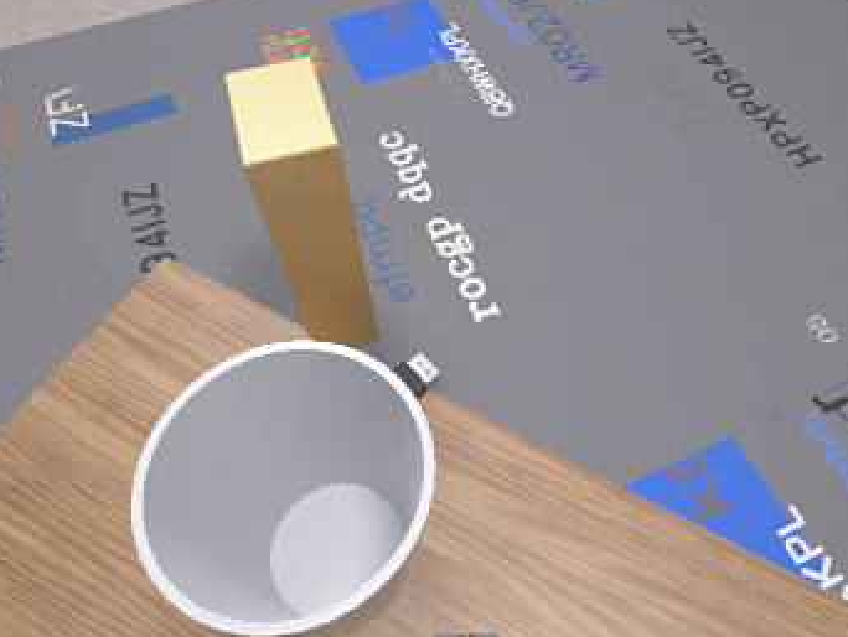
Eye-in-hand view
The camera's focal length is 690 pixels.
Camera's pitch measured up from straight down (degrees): 31°
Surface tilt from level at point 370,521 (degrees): 0°
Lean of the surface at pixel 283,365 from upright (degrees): 8°
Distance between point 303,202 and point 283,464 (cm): 10.3 cm
